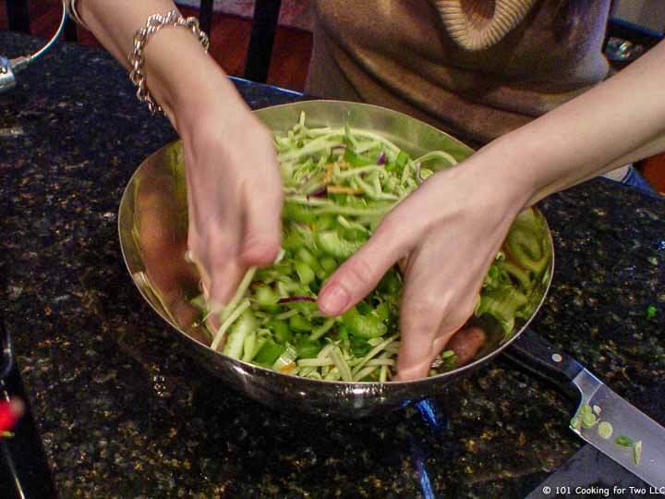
Is the stainless steel pan in excess of 1.4 m from the lens? True or false? Answer: false
Is the bowl rim in excess of 0.4 m from the lens? True or false? Answer: true
Is the spot at pixel 624,123 in excess of 0.51 m from the lens? True or false? Answer: true
